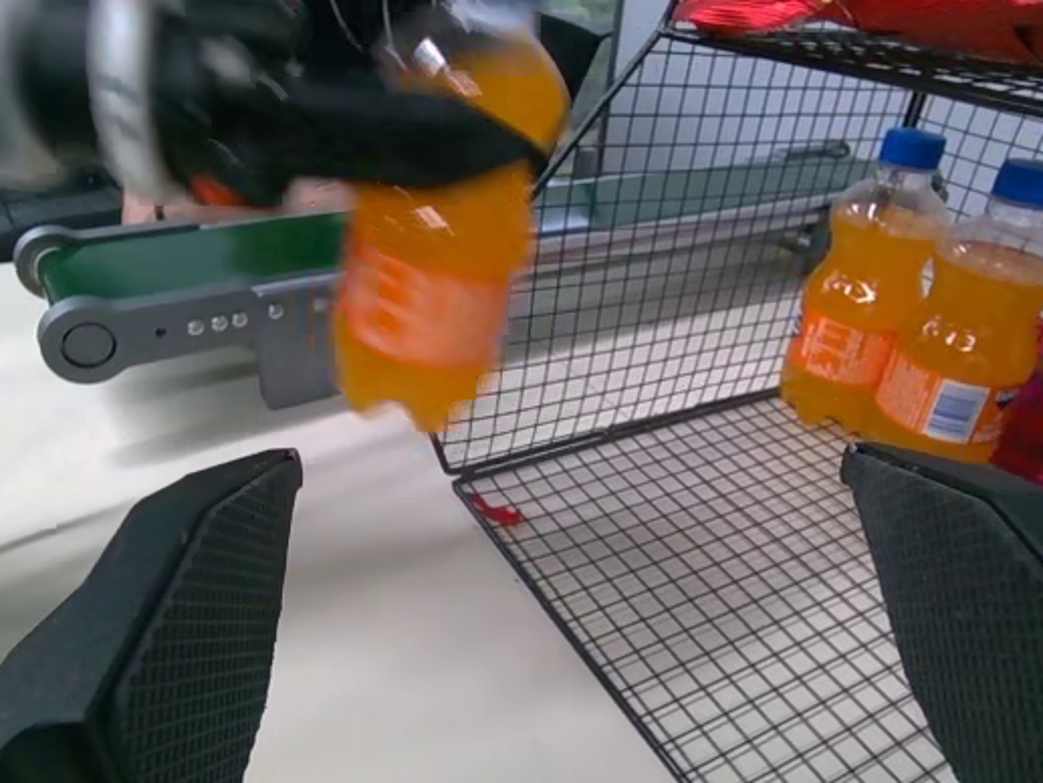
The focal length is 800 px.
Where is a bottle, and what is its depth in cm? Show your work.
Pixel: (892, 218)
Edge pixels: (820, 420), (918, 132)
Size in pixels = √((918 − 820)² + (420 − 132)²) = 304 px
Physical size ≈ 15.2 cm
Depth = focal length × physical size / size in pixels = 800 × 15.2 / 304 = 40.0 cm
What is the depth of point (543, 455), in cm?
42.9
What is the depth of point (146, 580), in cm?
6.7
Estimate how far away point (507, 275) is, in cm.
23.9
